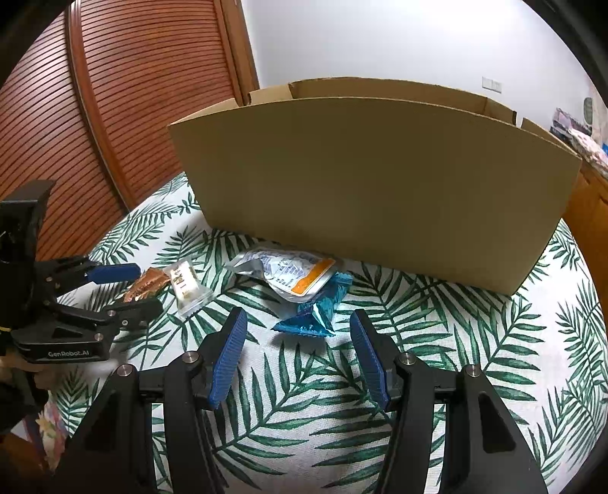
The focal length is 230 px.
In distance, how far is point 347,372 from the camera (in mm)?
123

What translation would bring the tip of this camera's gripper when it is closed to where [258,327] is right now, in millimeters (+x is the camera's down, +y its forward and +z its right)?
(15, 24, -28)

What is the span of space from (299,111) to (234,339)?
0.402 ft

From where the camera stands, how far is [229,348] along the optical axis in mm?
93

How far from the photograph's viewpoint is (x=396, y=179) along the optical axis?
0.389ft

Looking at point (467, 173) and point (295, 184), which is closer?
point (467, 173)

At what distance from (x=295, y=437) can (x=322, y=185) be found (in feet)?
0.500

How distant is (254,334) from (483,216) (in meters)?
0.165

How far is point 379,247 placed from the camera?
0.535 feet

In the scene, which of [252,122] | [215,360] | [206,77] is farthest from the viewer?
[206,77]

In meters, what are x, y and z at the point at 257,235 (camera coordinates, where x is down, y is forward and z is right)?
(-0.016, 0.219, -0.038)

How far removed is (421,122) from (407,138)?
12mm

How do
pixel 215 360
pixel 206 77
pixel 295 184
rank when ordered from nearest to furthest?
pixel 215 360 < pixel 295 184 < pixel 206 77

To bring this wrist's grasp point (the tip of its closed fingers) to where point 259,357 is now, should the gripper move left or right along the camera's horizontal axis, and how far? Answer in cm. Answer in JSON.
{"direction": "left", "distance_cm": 2.5}

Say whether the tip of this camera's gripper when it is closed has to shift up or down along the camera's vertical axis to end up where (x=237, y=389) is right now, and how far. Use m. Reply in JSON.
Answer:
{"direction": "down", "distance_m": 0.048}

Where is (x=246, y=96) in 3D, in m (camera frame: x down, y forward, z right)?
(-0.778, 0.961, -0.257)

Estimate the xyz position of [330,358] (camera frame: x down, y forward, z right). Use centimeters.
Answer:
(6.5, 13.1, 2.0)

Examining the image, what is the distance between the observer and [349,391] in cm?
11.5

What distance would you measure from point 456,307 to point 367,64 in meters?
1.896

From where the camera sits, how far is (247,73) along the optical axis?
59.48 inches

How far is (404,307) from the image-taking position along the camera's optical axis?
0.146 meters

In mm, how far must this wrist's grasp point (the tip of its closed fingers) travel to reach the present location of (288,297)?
20

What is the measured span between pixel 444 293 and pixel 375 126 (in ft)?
0.412

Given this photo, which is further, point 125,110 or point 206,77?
point 206,77

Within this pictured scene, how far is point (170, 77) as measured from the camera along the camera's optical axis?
0.596m

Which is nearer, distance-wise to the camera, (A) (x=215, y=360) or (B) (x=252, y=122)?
(A) (x=215, y=360)

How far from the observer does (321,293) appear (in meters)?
0.148
